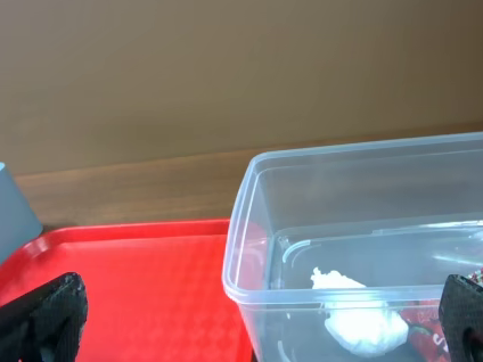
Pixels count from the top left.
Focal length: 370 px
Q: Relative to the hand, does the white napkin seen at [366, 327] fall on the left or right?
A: For the white napkin seen at [366, 327], it's right.
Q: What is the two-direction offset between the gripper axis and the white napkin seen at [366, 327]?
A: You'd move 67 mm right and 132 mm down.
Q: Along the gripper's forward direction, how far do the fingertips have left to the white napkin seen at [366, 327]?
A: The white napkin seen at [366, 327]: 102 mm.
